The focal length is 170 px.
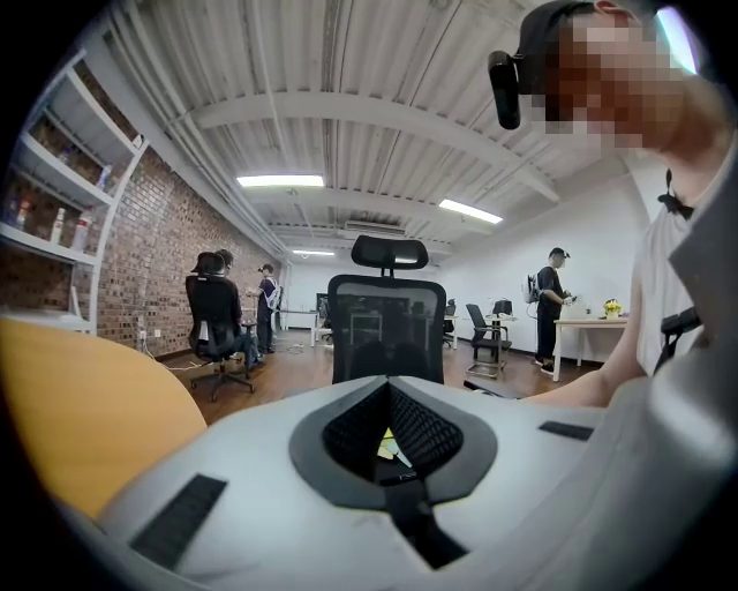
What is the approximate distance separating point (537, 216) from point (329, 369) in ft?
14.295

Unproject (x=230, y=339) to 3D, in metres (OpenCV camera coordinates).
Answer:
(-1.282, 0.425, 1.180)

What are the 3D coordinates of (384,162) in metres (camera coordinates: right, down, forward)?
(0.046, -1.871, 2.225)

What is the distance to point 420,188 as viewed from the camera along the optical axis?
9.121ft

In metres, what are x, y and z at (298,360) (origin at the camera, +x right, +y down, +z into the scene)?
(-1.226, 1.045, 2.329)

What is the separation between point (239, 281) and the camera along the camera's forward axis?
2.978 meters

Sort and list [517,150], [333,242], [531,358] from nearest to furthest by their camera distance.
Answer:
[517,150]
[531,358]
[333,242]

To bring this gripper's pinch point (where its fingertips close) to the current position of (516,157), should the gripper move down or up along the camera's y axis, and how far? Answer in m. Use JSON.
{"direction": "up", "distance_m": 1.855}

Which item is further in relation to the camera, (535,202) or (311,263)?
(311,263)

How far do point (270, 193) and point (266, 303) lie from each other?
1906 millimetres

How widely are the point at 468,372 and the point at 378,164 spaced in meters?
3.215

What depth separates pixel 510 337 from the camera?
2.939m

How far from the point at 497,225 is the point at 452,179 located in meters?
1.794

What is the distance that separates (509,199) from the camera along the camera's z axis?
2.633m

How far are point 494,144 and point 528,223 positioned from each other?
1.897 m

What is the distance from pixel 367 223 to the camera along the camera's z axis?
3.935m

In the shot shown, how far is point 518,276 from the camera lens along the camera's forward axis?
2.905 meters

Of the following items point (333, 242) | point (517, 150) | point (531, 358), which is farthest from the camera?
point (333, 242)

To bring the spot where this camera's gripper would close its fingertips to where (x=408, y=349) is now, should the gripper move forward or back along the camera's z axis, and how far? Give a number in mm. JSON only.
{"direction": "forward", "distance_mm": 587}

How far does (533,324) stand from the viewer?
2523 mm

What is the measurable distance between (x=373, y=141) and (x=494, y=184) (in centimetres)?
205.0

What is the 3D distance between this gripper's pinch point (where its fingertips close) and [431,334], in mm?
675

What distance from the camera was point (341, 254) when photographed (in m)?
4.710

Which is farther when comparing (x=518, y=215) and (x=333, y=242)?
(x=333, y=242)

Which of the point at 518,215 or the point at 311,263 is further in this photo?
the point at 311,263

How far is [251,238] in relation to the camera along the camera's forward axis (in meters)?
3.231

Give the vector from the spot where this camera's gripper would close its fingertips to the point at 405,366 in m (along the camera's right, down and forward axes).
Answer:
(0.089, 0.258, 0.562)
